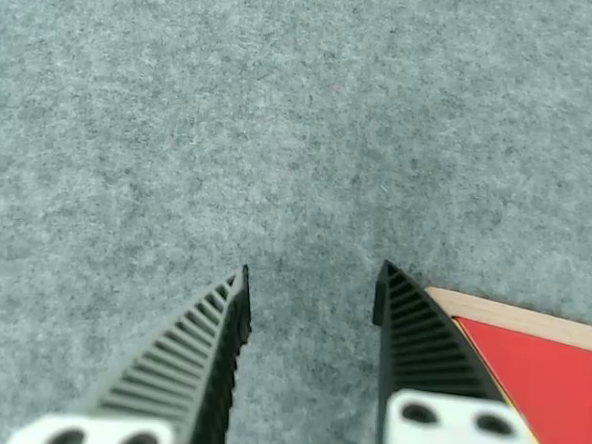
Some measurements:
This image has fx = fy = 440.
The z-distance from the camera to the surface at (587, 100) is 0.193 m.
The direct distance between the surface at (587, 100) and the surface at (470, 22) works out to 0.062 m.
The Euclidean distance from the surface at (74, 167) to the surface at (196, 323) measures 0.096 m.
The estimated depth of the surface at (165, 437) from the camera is 0.068 m.
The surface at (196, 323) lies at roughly 0.104 m from the camera.
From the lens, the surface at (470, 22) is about 0.200 m away.
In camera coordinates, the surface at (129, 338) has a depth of 0.152 m.
